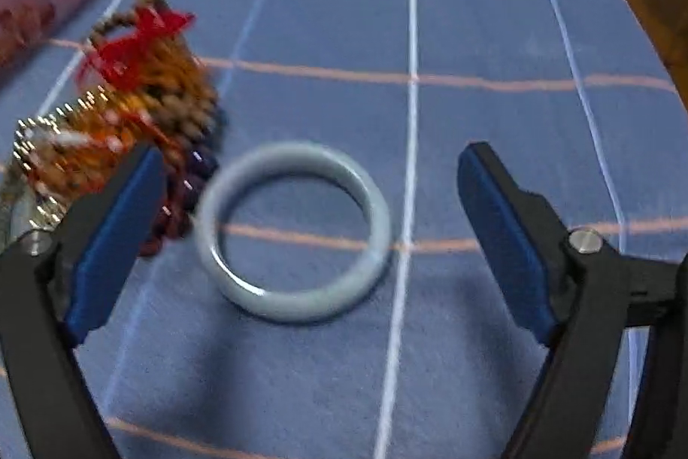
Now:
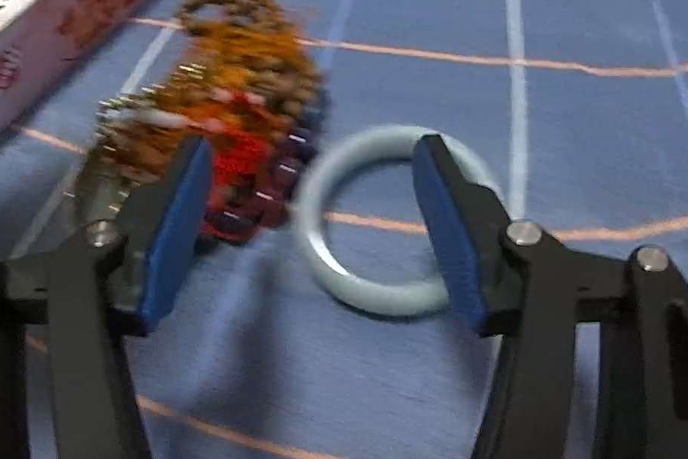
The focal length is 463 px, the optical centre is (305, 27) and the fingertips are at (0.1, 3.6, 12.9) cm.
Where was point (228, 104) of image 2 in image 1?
[132, 126]
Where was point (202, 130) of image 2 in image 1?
[107, 149]
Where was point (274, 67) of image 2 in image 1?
[171, 90]
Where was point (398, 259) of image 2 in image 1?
[293, 269]
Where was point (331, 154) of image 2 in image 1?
[229, 170]
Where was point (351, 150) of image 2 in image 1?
[248, 167]
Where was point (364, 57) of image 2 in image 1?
[261, 77]
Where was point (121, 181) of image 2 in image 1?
[37, 198]
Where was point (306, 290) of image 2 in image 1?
[209, 299]
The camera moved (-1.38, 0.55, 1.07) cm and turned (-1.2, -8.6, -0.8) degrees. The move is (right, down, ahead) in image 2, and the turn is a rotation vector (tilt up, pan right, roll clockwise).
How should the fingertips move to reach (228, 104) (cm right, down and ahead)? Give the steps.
In image 1: (132, 126)
Lens distortion: too large to triangulate
Estimated depth ≈ 16.0 cm
Right of the camera = (x - centre x) * depth / focal length = (228 - 305) * 16.0 / 463 = -2.7 cm
Down from the camera = (y - centre y) * depth / focal length = (104 - 27) * 16.0 / 463 = 2.7 cm
From the fingertips = (right, down, depth) - fingertips = (-2.7, 2.7, 16.0) - (0.1, 3.6, 12.9) = (-2.8, -0.9, 3.1) cm
Between the fingers? no
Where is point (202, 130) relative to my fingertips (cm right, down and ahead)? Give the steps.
In image 1: (107, 149)
Lens distortion: too large to triangulate
Estimated depth ≈ 15.3 cm
Right of the camera = (x - centre x) * depth / focal length = (202 - 305) * 15.3 / 463 = -3.4 cm
Down from the camera = (y - centre y) * depth / focal length = (130 - 27) * 15.3 / 463 = 3.4 cm
From the fingertips = (right, down, depth) - fingertips = (-3.4, 3.4, 15.3) - (0.1, 3.6, 12.9) = (-3.5, -0.2, 2.4) cm
Between the fingers? no
